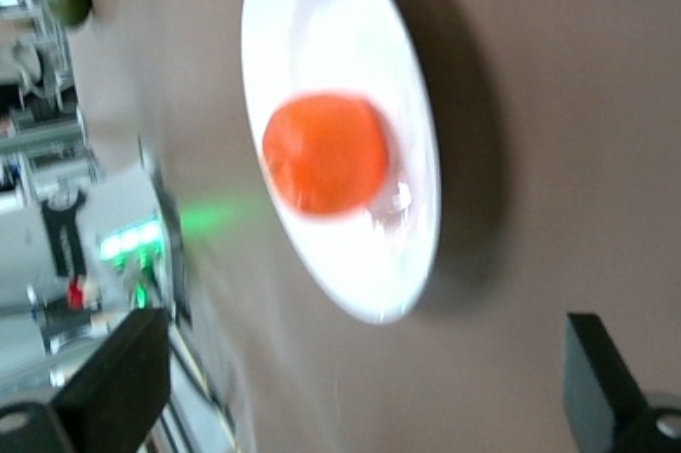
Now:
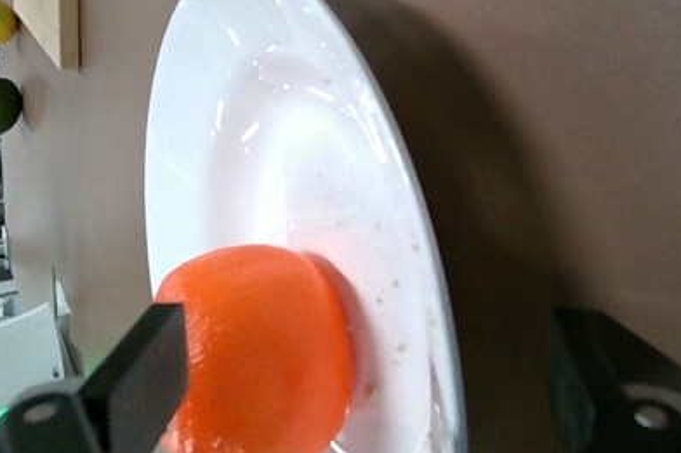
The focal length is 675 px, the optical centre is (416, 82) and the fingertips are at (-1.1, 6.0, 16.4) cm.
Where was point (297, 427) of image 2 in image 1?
[356, 182]
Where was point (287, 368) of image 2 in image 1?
[349, 153]
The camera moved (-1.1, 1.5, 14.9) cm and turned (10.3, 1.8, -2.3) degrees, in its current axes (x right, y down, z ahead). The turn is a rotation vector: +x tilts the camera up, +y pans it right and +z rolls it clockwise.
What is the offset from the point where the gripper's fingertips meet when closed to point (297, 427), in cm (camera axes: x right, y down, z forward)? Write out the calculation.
Same point in image 1: (356, 182)
Lens distortion: small
Without the rotation = (356, 182) rotated by (-10.3, -1.8, 2.3) degrees = (325, 308)
Disparity in y = 308 - 427 = -119 px
Pixels from centre = 308 - 82 = 226 px
Depth = (focal length · move down - pixels from centre · move ahead) / disparity = (675 · 1.5 - 226 · 14.9) / (-119) = (1012.5 - 3367.4) / (-119) = -2354.9 / (-119) = 19.8 cm
Right of the camera = (x - centre x) · depth / focal length = (297 - 416) · 19.8 / 675 = -3.5 cm
Down from the camera = (y - centre y) · depth / focal length = (427 - 82) · 19.8 / 675 = 10.1 cm
Offset = (right, down, depth) - fingertips = (-3.5, 10.1, 19.8) - (-1.1, 6.0, 16.4) = (-2.4, 4.1, 3.4) cm
Would the fingertips close on that exact spot? no
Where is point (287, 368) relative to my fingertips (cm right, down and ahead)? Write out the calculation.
Same point in image 1: (349, 153)
Lens distortion: small
Without the rotation = (349, 153) rotated by (-10.3, -1.8, 2.3) degrees = (319, 277)
Disparity in y = 277 - 368 = -91 px
Pixels from centre = 277 - 82 = 195 px
Depth = (focal length · move down - pixels from centre · move ahead) / disparity = (675 · 1.5 - 195 · 14.9) / (-91) = (1012.5 - 2905.5) / (-91) = -1893 / (-91) = 20.8 cm
Right of the camera = (x - centre x) · depth / focal length = (287 - 416) · 20.8 / 675 = -4.0 cm
Down from the camera = (y - centre y) · depth / focal length = (368 - 82) · 20.8 / 675 = 8.8 cm
Offset = (right, down, depth) - fingertips = (-4.0, 8.8, 20.8) - (-1.1, 6.0, 16.4) = (-2.9, 2.8, 4.4) cm
Would the fingertips close on that exact spot? no
